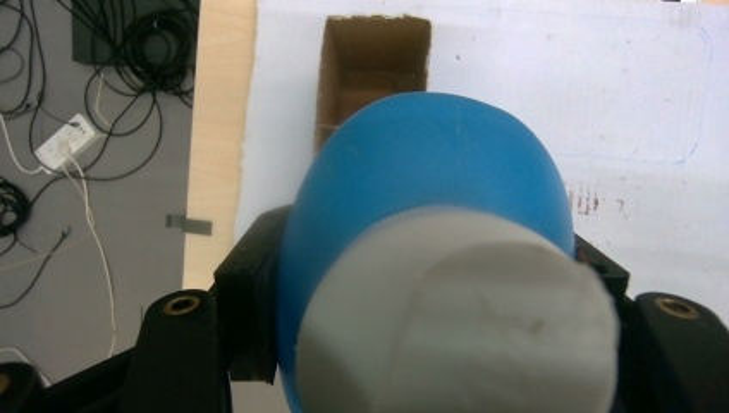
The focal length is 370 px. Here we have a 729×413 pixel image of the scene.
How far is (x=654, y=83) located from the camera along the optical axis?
48.3cm

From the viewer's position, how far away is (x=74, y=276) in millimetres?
1272

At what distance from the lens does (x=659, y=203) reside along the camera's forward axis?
19.40 inches

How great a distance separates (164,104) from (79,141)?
325 millimetres

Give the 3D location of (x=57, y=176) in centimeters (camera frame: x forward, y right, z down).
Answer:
(125.6, -104.4, -10.3)

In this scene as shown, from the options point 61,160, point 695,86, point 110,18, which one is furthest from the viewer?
point 61,160

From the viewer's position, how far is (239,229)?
0.534 meters

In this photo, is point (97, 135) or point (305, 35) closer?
point (305, 35)

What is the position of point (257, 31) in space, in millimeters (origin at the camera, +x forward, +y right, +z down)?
(513, -149, -241)

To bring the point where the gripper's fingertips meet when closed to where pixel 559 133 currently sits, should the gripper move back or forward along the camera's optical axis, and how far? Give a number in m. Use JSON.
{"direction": "forward", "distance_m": 0.380}

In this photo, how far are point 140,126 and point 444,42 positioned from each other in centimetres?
111.7

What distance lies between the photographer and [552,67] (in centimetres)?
48.9

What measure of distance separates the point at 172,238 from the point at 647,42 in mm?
1306

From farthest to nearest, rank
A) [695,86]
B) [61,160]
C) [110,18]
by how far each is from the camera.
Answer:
1. [61,160]
2. [110,18]
3. [695,86]

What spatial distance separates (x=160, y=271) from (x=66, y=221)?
373 millimetres

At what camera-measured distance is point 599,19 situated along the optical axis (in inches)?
18.96

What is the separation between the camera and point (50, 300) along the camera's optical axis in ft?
4.207

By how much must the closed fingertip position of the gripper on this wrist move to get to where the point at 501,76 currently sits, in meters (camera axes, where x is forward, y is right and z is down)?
(0.380, 0.171, -0.180)

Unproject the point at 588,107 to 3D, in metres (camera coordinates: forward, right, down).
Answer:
(0.490, 0.295, -0.131)

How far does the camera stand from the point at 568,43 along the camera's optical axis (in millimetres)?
486

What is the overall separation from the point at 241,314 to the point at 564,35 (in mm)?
554

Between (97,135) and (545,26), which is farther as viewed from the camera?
(97,135)

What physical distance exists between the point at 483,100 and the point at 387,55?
5.91 inches

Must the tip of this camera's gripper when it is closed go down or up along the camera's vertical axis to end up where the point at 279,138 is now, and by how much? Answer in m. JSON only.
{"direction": "up", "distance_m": 0.102}

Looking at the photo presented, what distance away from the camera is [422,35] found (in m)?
0.366

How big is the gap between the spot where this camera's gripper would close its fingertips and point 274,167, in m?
0.435

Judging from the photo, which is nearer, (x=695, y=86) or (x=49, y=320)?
(x=695, y=86)
